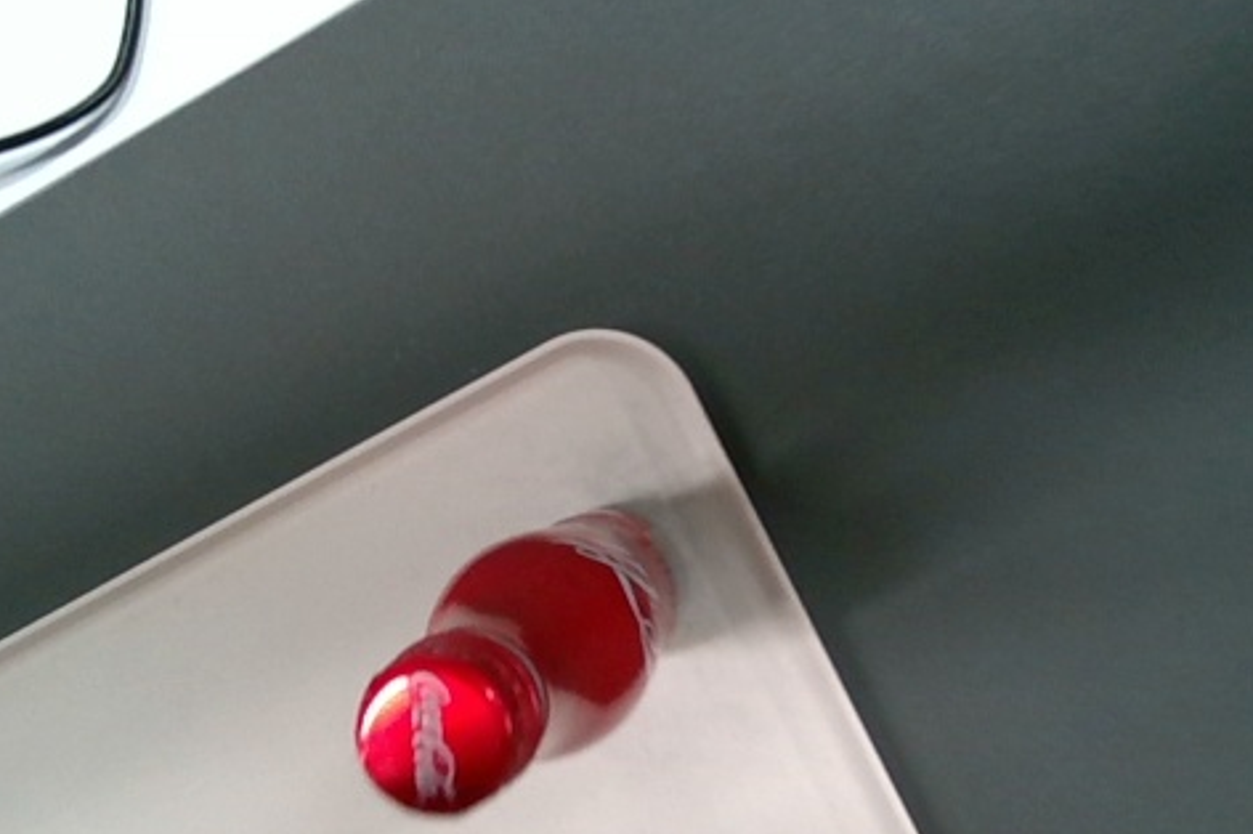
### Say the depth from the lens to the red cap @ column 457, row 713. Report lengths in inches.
About 6.2 in.

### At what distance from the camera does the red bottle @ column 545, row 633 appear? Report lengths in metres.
About 0.201 m.

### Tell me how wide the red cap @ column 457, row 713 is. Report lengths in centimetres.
About 3.1 cm.

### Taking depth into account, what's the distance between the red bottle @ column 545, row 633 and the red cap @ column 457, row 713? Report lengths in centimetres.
About 4.5 cm.

